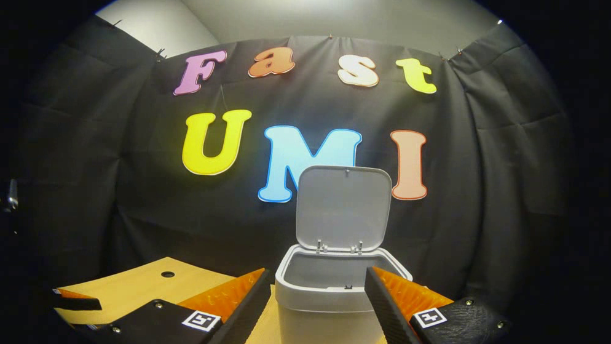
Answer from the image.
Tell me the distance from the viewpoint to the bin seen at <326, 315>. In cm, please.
20.0 centimetres.
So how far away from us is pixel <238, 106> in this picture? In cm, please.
73.0 centimetres, roughly.
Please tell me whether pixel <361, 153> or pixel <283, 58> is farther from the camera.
I think pixel <283, 58>.
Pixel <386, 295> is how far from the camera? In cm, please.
It's roughly 8.9 centimetres from the lens.
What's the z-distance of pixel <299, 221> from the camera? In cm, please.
38.3 centimetres or so.
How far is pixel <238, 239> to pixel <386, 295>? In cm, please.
It's about 65.3 centimetres.
